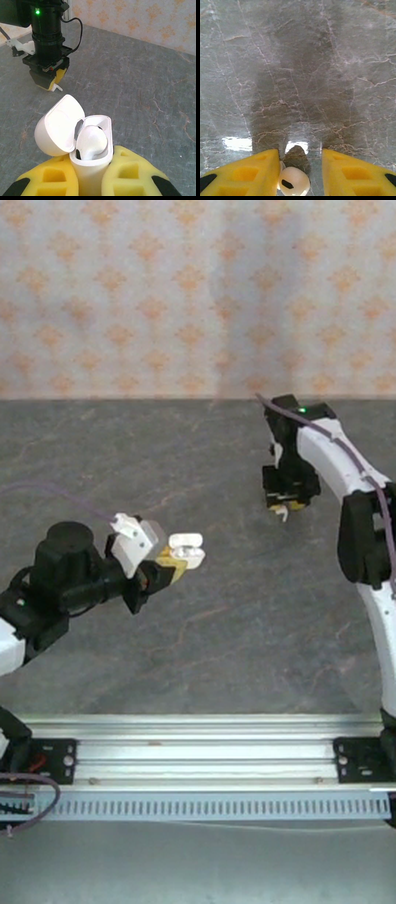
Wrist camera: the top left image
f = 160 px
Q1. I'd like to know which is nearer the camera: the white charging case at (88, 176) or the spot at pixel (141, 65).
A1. the white charging case at (88, 176)

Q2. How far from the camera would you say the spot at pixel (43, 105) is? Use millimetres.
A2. approximately 373 millimetres

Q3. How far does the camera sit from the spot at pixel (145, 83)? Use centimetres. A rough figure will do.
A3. approximately 46 centimetres

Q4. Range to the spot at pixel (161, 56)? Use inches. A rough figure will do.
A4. approximately 22 inches

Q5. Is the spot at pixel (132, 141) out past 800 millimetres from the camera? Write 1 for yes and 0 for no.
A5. 0

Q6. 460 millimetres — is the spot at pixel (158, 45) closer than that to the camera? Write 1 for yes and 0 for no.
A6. 0

